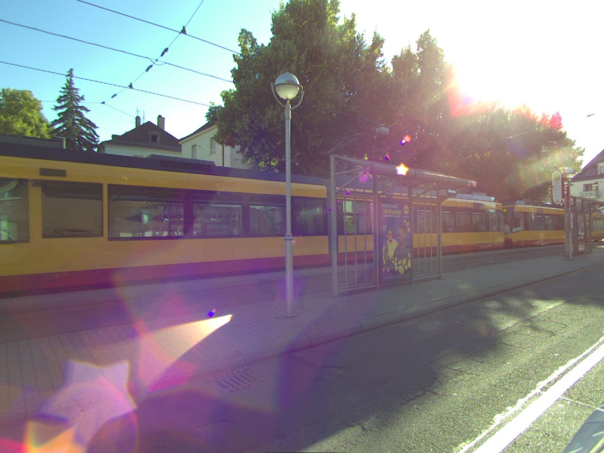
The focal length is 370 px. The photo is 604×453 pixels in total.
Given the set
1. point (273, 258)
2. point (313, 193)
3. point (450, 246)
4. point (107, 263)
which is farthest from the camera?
point (450, 246)

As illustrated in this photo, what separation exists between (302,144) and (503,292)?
43.2 ft

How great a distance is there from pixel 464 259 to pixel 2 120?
1529 inches

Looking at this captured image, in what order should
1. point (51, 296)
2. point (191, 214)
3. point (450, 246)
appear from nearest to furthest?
1. point (51, 296)
2. point (191, 214)
3. point (450, 246)

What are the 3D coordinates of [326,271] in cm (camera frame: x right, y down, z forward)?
(76, 133, 1142)

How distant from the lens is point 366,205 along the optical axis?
26.6ft

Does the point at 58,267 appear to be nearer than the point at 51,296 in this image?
No

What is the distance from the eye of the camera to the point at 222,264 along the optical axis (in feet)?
35.6

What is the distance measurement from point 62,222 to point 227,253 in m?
4.13

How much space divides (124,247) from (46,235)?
1599 millimetres

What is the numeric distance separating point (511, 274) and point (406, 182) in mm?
4174

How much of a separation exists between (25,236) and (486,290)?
9889 millimetres

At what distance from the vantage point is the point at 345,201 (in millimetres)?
7569

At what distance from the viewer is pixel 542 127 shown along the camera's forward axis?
32.4 metres

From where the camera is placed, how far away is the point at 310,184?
13.0 metres

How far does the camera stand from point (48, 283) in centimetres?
820

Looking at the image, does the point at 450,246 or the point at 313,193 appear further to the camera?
the point at 450,246

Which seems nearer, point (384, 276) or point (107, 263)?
point (384, 276)

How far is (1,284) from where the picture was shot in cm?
770

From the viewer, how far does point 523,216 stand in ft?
84.0

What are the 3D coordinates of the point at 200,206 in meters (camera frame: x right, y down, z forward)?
(-2.82, -0.54, 10.45)

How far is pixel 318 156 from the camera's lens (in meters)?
19.4

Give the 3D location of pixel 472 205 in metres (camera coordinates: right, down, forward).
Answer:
(9.37, -1.12, 20.40)
